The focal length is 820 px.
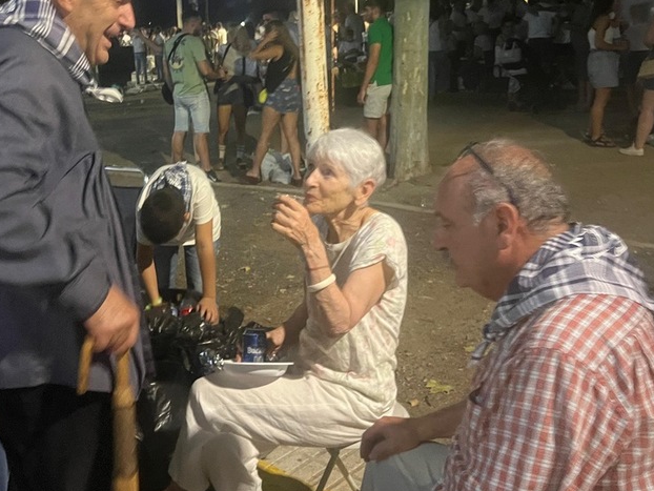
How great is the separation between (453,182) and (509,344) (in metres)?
0.39

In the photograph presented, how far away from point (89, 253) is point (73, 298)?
0.11 metres

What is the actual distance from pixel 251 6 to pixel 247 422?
34367 mm

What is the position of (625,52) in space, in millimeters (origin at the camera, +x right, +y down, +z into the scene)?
(3593, -2352, 10233)

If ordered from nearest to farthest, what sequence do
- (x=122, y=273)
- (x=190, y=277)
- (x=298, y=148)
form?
1. (x=122, y=273)
2. (x=190, y=277)
3. (x=298, y=148)

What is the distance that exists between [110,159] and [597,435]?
987cm

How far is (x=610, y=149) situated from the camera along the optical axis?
953 centimetres

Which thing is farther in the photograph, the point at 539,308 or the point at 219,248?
the point at 219,248

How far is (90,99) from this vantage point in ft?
62.5

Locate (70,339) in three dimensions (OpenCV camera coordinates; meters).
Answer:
(-0.62, 0.23, 1.98)

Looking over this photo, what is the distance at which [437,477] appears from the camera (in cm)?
224

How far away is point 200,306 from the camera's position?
12.2 ft

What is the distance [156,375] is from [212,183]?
605 cm

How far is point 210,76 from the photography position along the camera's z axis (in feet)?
29.8

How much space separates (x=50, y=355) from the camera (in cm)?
198

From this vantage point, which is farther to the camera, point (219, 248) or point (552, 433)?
point (219, 248)

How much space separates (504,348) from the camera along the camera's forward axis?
66.5 inches

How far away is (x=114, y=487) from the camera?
7.07ft

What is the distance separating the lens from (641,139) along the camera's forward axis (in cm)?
911

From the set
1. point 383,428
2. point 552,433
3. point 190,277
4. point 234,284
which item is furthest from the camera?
point 234,284

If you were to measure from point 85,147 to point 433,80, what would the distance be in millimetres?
14099

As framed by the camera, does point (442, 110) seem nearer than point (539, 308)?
No

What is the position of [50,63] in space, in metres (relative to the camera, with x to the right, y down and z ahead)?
(-0.68, -0.45, 1.95)
